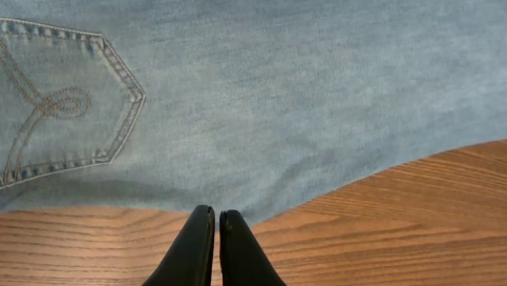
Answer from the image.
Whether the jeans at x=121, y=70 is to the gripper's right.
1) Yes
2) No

2

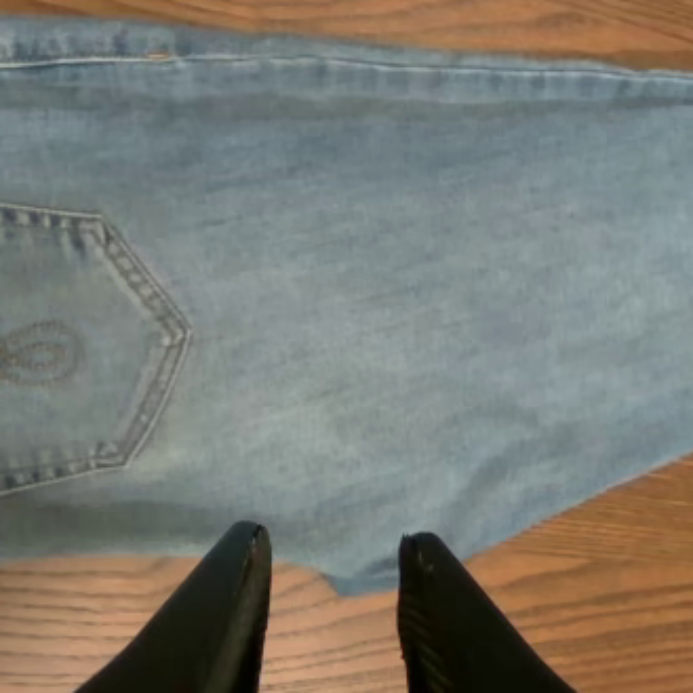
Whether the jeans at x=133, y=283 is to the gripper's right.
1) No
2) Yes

1

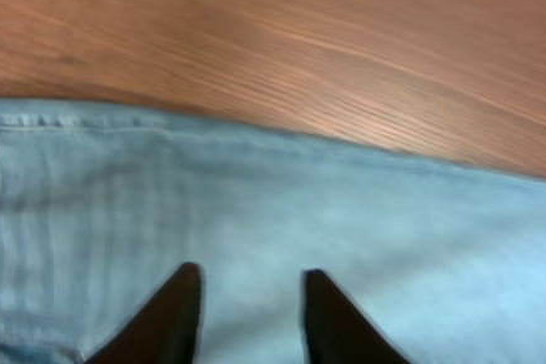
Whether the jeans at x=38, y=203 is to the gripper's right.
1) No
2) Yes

1

